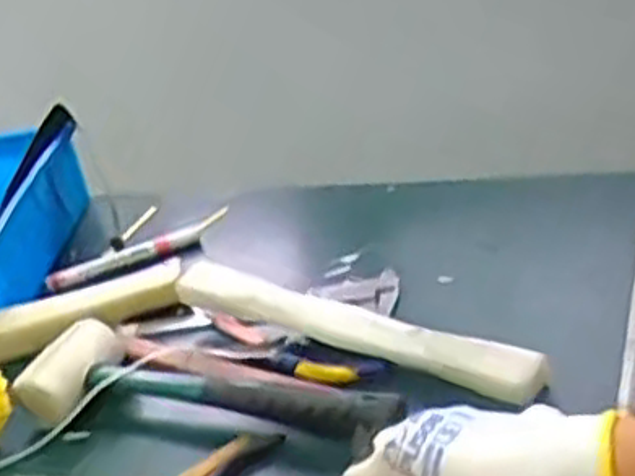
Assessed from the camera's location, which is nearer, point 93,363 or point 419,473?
point 419,473

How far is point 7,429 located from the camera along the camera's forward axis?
28.53 inches

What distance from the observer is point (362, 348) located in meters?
0.714

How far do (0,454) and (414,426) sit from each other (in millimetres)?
364

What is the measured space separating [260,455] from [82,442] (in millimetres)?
146

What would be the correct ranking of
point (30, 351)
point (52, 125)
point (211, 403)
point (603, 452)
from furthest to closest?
point (52, 125) → point (30, 351) → point (211, 403) → point (603, 452)

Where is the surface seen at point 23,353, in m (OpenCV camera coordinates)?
(-0.237, 0.093, 0.821)

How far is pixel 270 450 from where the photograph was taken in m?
0.663

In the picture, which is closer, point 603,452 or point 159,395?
point 603,452

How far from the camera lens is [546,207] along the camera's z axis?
3.051ft

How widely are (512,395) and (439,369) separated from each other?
0.181 ft

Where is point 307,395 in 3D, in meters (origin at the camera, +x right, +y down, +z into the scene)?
(-0.006, 0.101, 0.646)

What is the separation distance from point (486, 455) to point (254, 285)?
1.108 feet

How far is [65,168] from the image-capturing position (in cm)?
104.1

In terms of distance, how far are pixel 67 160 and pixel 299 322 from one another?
0.415m

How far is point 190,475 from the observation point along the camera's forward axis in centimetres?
64.9

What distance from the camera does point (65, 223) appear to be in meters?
1.028

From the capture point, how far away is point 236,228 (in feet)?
3.462

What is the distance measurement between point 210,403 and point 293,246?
15.37 inches

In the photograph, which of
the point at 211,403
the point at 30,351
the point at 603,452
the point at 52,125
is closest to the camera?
the point at 603,452

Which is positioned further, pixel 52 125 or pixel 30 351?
pixel 52 125

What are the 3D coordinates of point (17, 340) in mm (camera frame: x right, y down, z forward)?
(-241, 82, 818)

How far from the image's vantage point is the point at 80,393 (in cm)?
73.3
